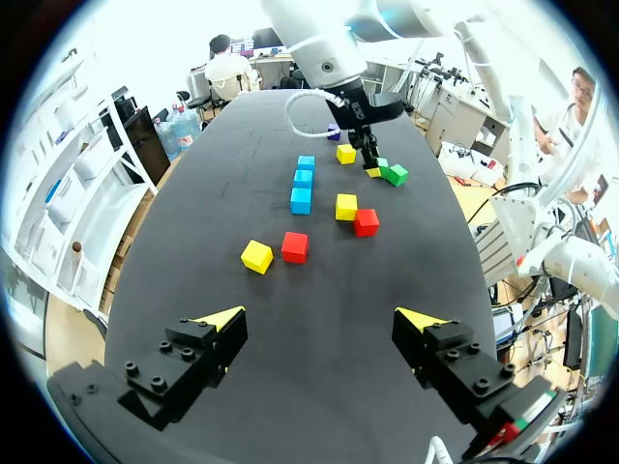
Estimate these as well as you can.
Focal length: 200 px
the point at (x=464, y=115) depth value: 1313 millimetres
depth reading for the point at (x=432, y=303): 259 millimetres
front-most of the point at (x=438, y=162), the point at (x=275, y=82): the point at (x=438, y=162)
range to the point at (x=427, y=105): 1894 millimetres
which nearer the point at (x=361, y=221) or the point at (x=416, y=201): the point at (x=361, y=221)
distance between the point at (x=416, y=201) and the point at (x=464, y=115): 1878 millimetres
